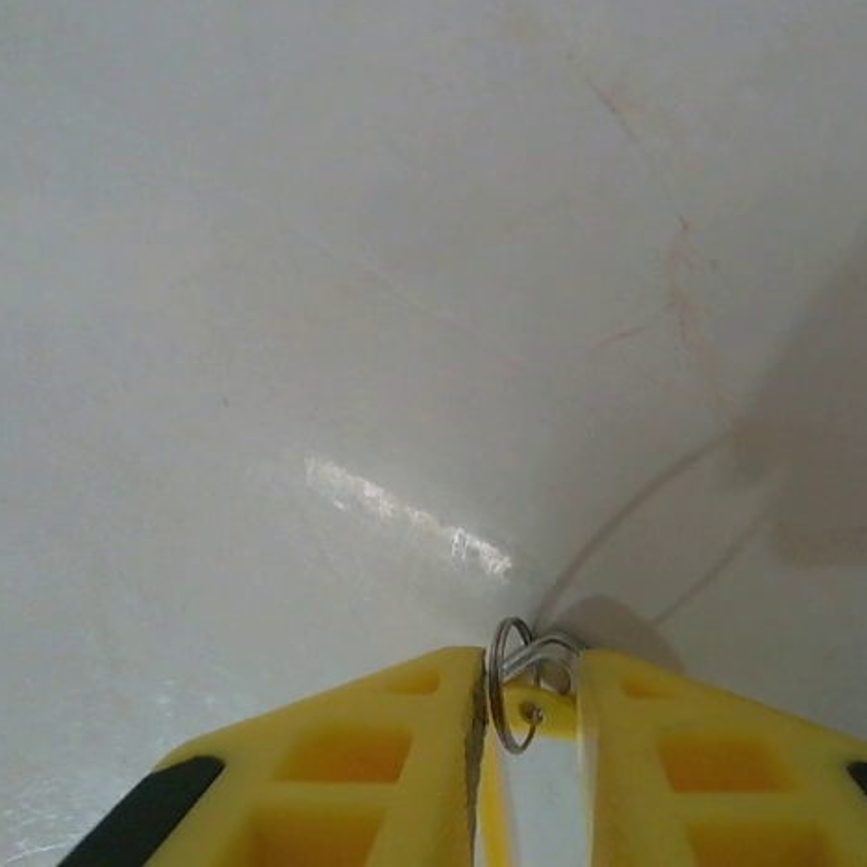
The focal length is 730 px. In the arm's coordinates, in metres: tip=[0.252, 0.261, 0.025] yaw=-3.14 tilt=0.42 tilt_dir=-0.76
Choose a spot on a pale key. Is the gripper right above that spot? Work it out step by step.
Pale key: at (545, 793)
Going straight down, the gripper lands at: (559, 637)
Error right in the picture ≈ -0.002 m
Error up in the picture ≈ -0.027 m
Picture right, in the arm's axes = (cos(yaw), sin(yaw)) = (cos(-3.14), sin(-3.14)) = (-1.000, -0.002)
Picture up, in the arm's axes = (-sin(yaw), cos(yaw)) = (0.002, -1.000)
Move = error right × picture right + error up × picture up = -0.002 × (-1.000, -0.002) + (-0.027) × (0.002, -1.000) = (0.002, 0.027) m
Goal = tip + move = (0.252, 0.261) + (0.002, 0.027) = (0.254, 0.288) m
Length of the move = √(0.002² + 0.027²) = 0.027 m
Lined up (within 0.02 m)? 0.027 ≥ 0.02, so no
